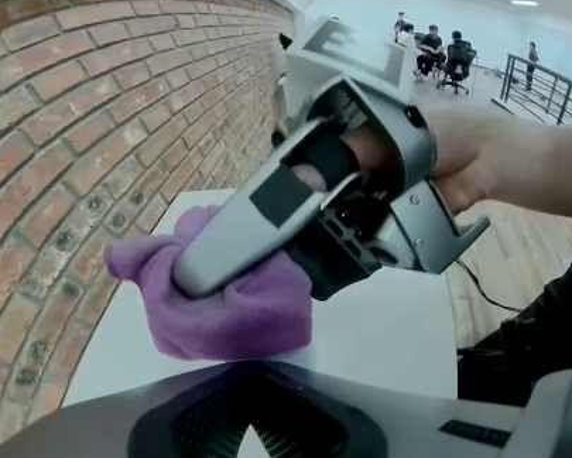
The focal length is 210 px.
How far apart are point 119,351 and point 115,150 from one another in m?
0.410

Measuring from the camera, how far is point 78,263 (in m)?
0.276

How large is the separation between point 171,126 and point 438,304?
730mm

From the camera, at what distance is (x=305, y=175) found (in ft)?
0.385

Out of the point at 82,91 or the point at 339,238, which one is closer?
the point at 339,238

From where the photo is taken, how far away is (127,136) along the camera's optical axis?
39.2 cm

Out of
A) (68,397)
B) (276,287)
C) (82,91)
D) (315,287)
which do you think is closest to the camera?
(276,287)

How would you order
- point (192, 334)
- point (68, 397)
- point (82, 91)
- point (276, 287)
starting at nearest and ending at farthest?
point (192, 334), point (276, 287), point (68, 397), point (82, 91)

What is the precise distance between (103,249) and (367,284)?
1.623 feet

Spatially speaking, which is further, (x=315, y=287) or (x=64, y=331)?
(x=64, y=331)

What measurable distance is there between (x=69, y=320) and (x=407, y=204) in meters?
0.503

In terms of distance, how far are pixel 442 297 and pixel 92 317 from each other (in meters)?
0.630

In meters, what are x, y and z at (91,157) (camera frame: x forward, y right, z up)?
(0.307, -0.365, 0.155)

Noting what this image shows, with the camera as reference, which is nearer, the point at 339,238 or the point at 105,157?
the point at 339,238

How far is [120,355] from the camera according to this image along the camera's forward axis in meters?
0.263

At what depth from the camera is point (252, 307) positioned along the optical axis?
0.352ft

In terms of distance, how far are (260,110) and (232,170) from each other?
601 mm

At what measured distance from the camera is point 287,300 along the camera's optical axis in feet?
0.388

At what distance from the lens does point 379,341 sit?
0.882ft

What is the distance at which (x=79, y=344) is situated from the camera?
250 mm

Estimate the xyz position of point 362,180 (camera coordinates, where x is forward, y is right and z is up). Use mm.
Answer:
(128, 46, 29)

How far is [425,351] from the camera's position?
25.2 cm

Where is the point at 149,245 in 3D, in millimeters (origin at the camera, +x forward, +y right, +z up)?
(109, -80, -8)
